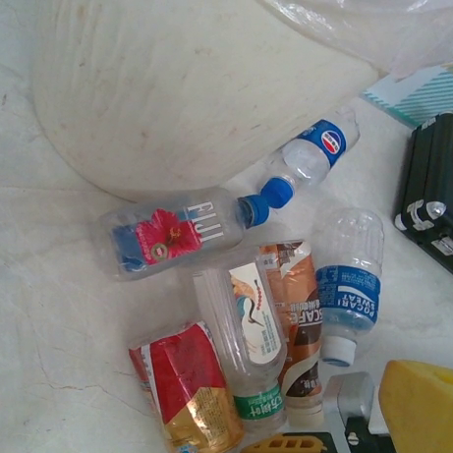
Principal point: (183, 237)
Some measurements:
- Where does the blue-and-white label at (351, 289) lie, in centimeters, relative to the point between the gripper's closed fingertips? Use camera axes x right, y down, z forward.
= (15.7, 1.4, 26.8)
